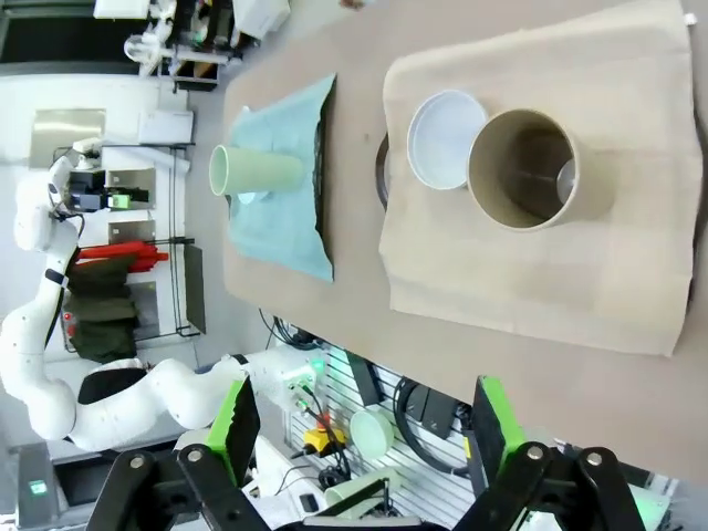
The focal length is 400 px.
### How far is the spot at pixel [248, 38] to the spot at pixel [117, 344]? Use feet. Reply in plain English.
The vector from the spot at pixel [248, 38] to the spot at pixel [117, 344] has a length of 9.8 feet.

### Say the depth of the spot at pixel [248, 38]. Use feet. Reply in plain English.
From the viewpoint of this photo, the spot at pixel [248, 38] is 8.6 feet away.

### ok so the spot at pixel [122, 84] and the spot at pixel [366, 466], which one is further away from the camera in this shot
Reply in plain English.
Of the spot at pixel [122, 84] and the spot at pixel [366, 466], the more remote from the camera is the spot at pixel [122, 84].

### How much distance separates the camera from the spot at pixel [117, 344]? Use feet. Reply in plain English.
From the lens, the spot at pixel [117, 344] is about 11.1 feet away.

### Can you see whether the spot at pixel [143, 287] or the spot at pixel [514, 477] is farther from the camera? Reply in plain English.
Of the pair the spot at pixel [143, 287] and the spot at pixel [514, 477], the one farther out is the spot at pixel [143, 287].

